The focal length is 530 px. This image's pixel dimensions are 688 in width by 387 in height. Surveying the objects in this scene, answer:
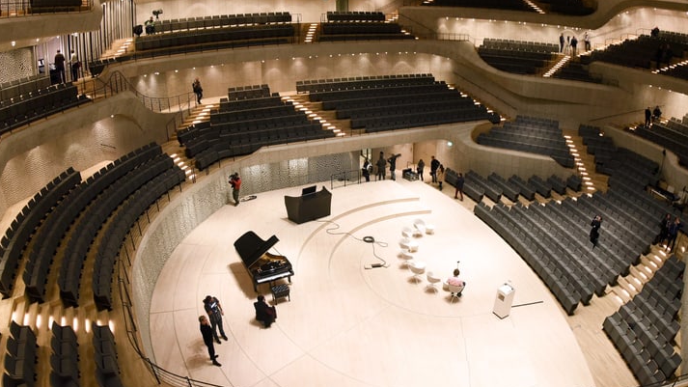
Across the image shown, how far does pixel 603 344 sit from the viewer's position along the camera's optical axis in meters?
9.70

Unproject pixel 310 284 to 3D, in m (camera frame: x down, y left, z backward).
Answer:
(1.95, 0.72, -11.45)

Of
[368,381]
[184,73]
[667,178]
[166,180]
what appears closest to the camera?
[368,381]

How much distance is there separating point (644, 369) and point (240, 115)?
13.1 metres

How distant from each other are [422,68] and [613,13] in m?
8.46

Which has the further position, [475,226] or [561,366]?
[475,226]

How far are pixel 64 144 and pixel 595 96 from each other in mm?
17221

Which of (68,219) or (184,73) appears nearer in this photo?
(68,219)

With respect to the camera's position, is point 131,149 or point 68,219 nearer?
point 68,219

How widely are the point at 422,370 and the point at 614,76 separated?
1517 cm

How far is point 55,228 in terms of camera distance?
377 inches

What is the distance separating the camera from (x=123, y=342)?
25.4 feet

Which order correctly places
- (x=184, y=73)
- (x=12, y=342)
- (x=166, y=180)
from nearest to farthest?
(x=12, y=342) < (x=166, y=180) < (x=184, y=73)

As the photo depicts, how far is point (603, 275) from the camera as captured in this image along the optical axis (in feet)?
37.1

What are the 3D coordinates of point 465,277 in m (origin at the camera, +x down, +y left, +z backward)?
(1.89, -2.75, -11.86)

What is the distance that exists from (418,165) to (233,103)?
6.45m

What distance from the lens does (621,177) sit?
50.9 feet

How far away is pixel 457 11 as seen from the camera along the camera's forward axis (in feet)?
73.7

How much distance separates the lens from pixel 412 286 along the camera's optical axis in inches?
453

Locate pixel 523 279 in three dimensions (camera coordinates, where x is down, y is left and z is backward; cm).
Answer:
(192, -402, -1172)

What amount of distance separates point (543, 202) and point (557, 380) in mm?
7570

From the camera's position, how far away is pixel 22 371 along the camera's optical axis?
6202 millimetres

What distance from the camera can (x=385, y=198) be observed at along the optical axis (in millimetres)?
15824
